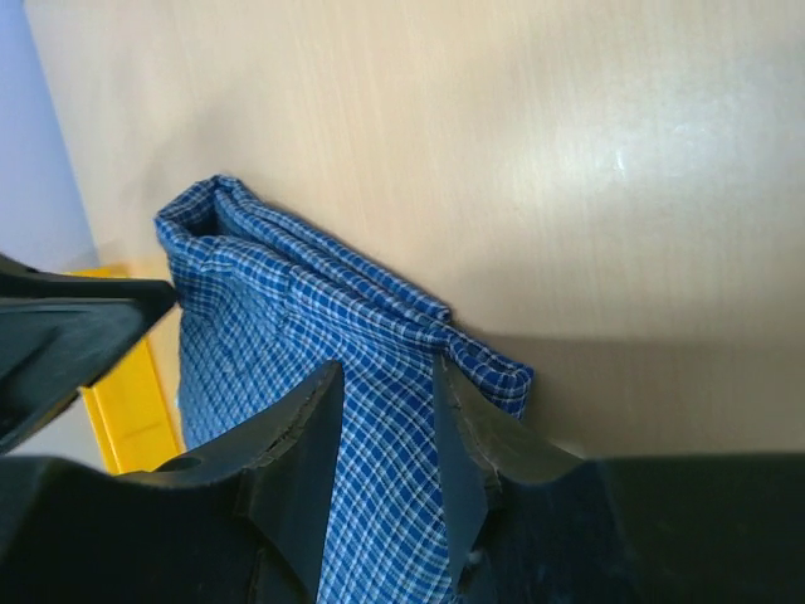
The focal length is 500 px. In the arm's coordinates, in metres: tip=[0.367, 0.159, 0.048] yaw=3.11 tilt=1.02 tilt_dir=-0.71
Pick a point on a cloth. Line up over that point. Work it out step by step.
Cloth: at (278, 298)
Going straight down, the gripper lands at: (411, 361)
Error right in the picture ~ -0.069 m
Error up in the picture ~ 0.007 m
Picture right, in the arm's axes = (cos(yaw), sin(yaw)) = (cos(3.11), sin(3.11)) = (-1.000, 0.032)
Picture up, in the arm's axes = (-sin(yaw), cos(yaw)) = (-0.032, -1.000)
Move = error right * picture right + error up * picture up = -0.069 * (-1.000, 0.032) + 0.007 * (-0.032, -1.000) = (0.069, -0.009) m
Goal = tip + move = (0.367, 0.159) + (0.069, -0.009) = (0.436, 0.150) m
Distance to move = sqrt(0.069**2 + (-0.009)**2) = 0.070 m
Lined up to begin with (within 0.02 m)? 0.070 >= 0.02, so no
